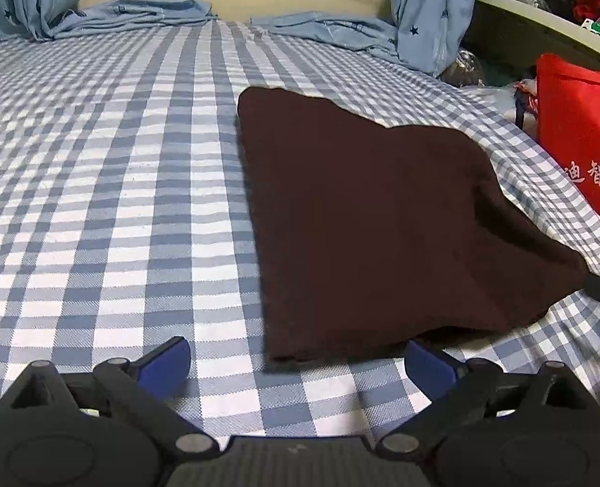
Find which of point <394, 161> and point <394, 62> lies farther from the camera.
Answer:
point <394, 62>
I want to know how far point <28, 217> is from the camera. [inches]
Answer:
9.6in
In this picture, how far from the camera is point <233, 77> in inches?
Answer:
21.9in
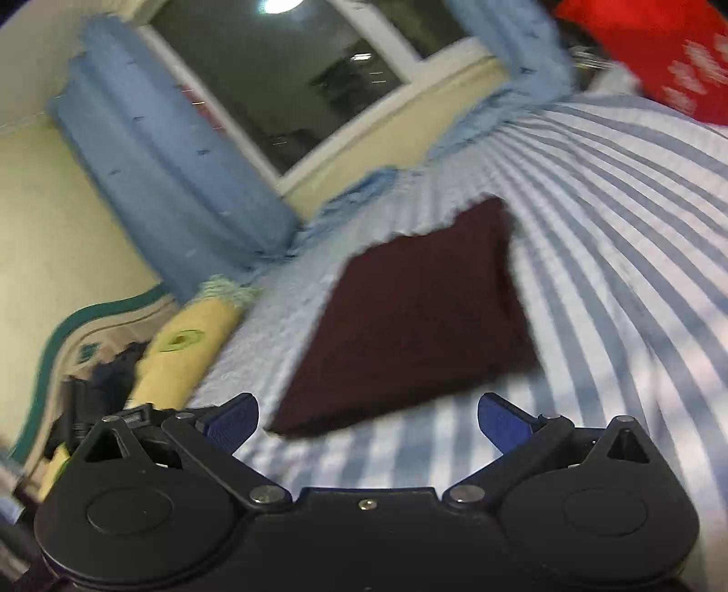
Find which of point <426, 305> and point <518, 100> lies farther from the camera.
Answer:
point <518, 100>
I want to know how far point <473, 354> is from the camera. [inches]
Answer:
9.7in
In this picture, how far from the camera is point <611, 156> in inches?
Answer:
13.7in
